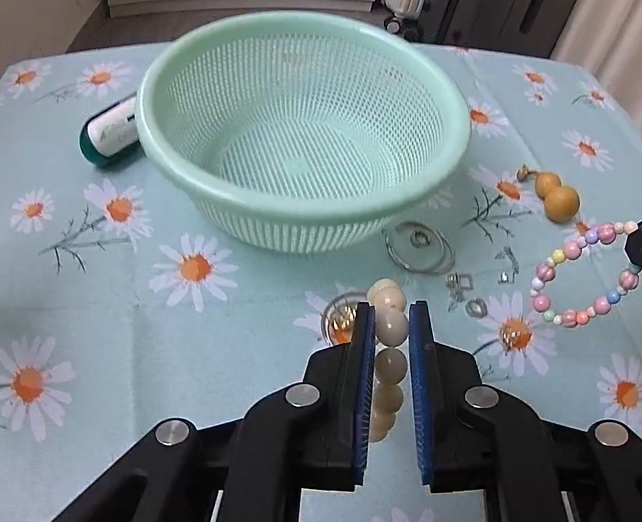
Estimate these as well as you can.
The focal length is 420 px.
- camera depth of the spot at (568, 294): 271 mm.
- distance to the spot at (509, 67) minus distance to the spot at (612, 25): -373 mm.
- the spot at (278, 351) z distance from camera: 233 mm.
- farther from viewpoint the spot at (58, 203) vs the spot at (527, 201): The spot at (527, 201).
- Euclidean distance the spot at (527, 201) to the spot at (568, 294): 91 mm.
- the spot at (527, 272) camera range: 279 mm.
